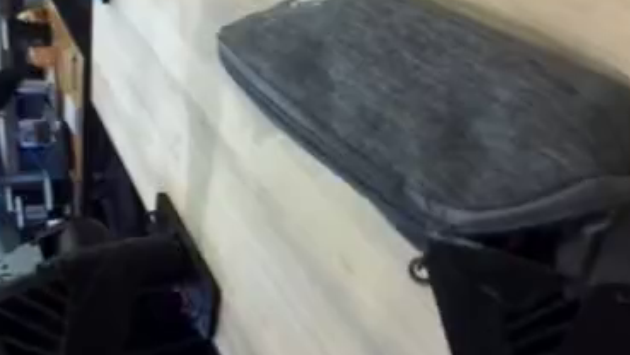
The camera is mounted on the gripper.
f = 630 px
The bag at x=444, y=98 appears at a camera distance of 0.235 m.
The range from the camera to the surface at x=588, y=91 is 0.223 m.
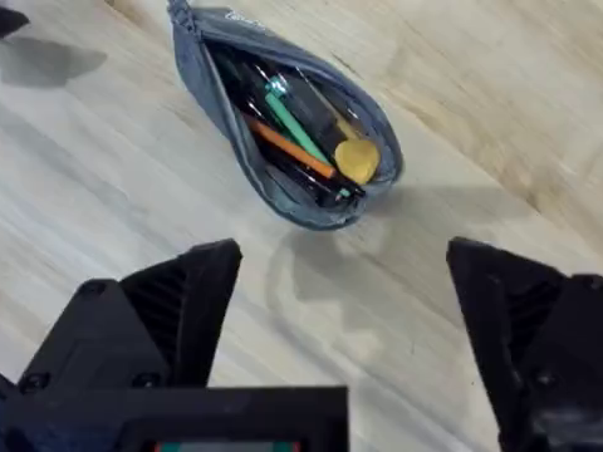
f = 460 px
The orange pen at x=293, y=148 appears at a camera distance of 0.402 m.
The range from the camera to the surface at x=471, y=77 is 0.418 m.
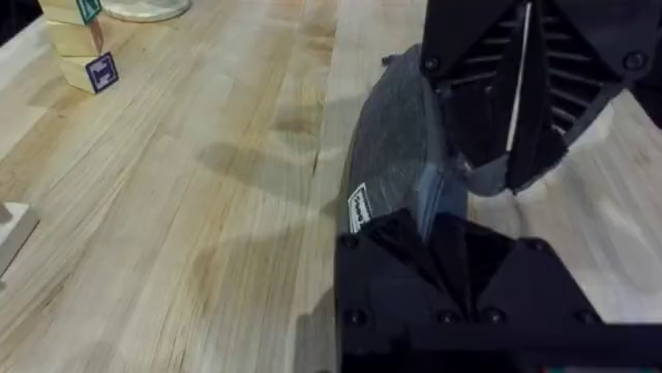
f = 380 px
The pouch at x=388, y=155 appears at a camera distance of 0.211 m.
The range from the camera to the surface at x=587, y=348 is 0.102 m.
